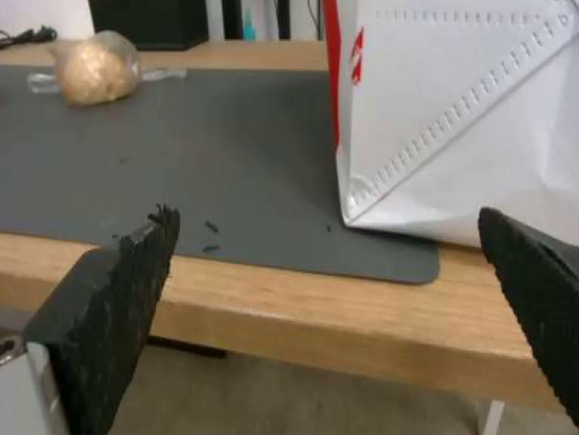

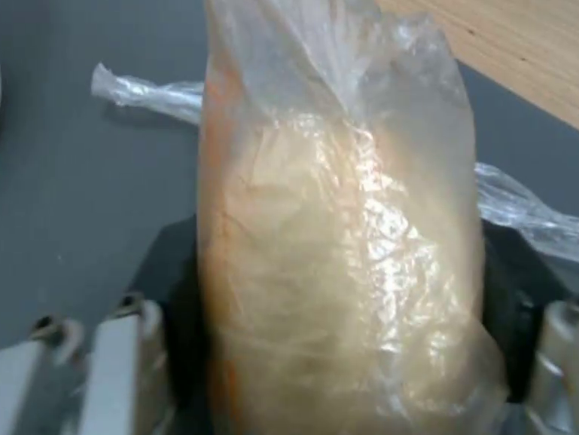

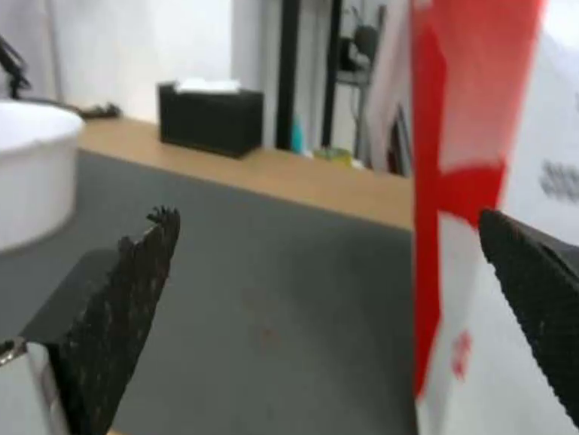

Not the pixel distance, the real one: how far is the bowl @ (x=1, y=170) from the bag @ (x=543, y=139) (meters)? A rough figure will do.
0.47m
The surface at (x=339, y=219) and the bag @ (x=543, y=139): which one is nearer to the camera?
the bag @ (x=543, y=139)
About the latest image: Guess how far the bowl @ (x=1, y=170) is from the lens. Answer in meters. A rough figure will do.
0.39m
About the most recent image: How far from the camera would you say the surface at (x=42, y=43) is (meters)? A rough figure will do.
0.98m
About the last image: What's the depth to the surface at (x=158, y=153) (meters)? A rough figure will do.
0.76m
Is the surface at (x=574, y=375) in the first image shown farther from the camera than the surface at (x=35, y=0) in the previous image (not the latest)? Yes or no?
no
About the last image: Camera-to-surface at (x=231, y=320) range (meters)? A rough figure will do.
0.37m
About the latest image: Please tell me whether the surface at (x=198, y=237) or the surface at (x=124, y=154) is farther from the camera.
the surface at (x=124, y=154)
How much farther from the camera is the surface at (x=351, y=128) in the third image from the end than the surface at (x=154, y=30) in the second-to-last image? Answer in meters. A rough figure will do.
0.05m
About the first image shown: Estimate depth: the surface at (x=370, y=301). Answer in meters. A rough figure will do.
0.22m
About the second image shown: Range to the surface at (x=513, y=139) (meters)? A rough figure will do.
0.16m
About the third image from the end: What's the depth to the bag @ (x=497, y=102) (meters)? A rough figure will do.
0.19m
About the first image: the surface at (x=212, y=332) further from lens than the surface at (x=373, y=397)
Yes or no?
no
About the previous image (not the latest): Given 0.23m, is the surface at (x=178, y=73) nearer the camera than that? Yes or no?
yes
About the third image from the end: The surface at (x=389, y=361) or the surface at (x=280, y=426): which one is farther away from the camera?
the surface at (x=280, y=426)
